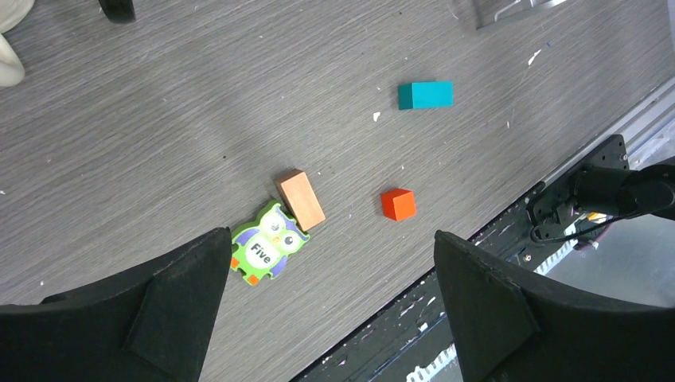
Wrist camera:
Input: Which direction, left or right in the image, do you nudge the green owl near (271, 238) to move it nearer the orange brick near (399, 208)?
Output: Right
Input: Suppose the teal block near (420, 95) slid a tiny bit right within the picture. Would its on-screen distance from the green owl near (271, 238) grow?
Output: Yes
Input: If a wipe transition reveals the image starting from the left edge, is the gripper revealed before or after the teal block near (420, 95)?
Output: Before
